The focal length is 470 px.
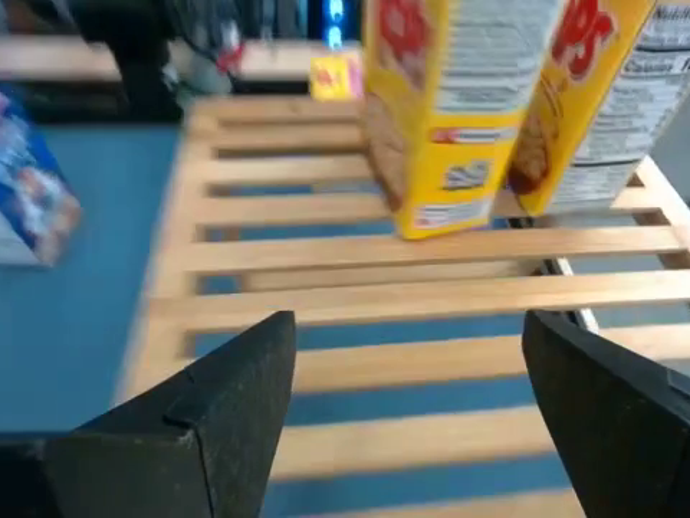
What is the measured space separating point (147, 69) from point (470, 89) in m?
0.445

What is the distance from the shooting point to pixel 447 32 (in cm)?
13.0

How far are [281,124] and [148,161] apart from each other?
0.951ft

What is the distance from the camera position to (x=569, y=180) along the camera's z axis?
19.2 cm

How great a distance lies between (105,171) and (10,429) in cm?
25.7

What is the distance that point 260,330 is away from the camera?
9.5 cm

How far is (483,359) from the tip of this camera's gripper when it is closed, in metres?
0.073

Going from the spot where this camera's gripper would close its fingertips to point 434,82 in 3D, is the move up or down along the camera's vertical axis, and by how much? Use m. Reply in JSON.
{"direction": "up", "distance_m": 0.072}

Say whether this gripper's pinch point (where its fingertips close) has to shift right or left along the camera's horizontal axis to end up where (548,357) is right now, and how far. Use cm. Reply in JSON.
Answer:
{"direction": "right", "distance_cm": 2.3}

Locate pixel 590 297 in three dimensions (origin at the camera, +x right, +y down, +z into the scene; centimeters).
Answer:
(10.2, 1.6, 18.7)

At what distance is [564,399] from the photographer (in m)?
0.086

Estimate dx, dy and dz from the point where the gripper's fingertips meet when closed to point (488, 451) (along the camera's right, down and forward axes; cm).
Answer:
(2.9, 4.5, 4.1)

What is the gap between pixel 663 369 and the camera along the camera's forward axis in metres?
0.071

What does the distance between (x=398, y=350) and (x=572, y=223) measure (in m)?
0.109

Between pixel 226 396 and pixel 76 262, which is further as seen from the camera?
pixel 76 262

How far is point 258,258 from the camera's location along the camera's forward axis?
0.645 feet

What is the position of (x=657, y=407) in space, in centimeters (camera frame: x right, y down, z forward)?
(4.3, 2.0, 6.1)

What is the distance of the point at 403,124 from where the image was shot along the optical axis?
0.173m

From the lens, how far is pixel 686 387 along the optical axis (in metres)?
0.064

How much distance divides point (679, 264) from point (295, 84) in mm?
461

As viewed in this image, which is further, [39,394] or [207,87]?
[207,87]

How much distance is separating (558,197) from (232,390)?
17.8 cm

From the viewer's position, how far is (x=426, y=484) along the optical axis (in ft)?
0.990

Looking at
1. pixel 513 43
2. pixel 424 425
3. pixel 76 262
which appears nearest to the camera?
pixel 513 43

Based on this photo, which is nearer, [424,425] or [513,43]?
[513,43]

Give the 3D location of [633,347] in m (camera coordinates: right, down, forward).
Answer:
(0.112, 0.034, 0.173)

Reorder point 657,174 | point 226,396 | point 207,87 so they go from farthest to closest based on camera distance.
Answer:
point 207,87, point 657,174, point 226,396
